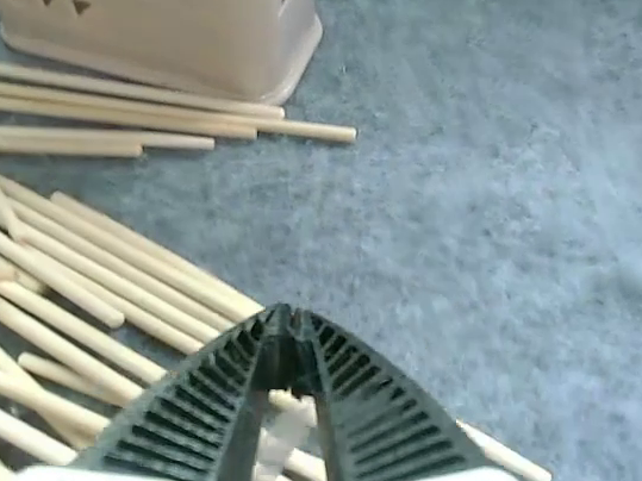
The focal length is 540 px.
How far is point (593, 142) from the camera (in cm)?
22.8
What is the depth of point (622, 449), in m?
0.164
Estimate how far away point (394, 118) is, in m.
0.232
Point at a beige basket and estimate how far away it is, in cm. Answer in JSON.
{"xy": [203, 12], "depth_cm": 19.6}
